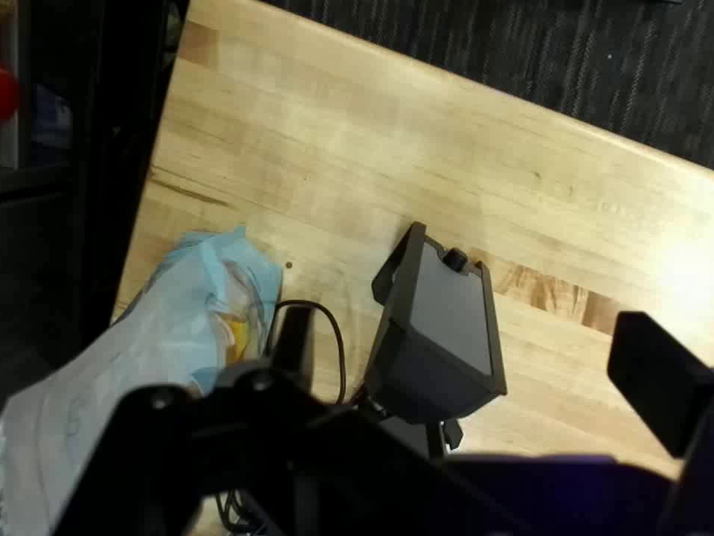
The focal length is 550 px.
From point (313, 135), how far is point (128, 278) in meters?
0.19

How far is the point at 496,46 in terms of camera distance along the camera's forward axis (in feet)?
4.10

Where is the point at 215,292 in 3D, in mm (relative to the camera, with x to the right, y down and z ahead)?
(-83, 14, 321)

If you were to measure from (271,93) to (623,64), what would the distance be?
1.12 meters

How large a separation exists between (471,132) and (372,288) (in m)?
0.13

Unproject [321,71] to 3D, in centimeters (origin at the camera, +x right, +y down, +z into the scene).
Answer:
(-2.4, -13.7, 37.9)

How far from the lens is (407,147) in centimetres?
38.6

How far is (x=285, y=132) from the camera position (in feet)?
1.29

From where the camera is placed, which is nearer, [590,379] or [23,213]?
[590,379]

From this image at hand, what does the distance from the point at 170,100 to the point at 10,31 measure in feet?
1.68

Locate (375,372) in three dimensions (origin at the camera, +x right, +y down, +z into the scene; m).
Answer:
(0.009, 0.050, 0.259)

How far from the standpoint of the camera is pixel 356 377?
43.7 cm

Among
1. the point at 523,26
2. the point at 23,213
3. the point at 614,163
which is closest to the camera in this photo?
the point at 614,163

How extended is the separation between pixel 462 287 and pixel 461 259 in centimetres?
2.8

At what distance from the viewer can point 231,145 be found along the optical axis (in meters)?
0.40

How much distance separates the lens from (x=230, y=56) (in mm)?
384

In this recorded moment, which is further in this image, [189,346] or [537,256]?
[537,256]

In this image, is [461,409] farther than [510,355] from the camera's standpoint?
No

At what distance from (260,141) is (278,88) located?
0.130ft

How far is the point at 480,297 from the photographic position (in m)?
0.34

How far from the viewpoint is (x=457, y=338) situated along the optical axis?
26.3cm

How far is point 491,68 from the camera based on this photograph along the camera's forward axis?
49.72 inches

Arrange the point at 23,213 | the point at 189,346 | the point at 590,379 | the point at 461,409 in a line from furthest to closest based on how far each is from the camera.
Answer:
1. the point at 23,213
2. the point at 590,379
3. the point at 189,346
4. the point at 461,409
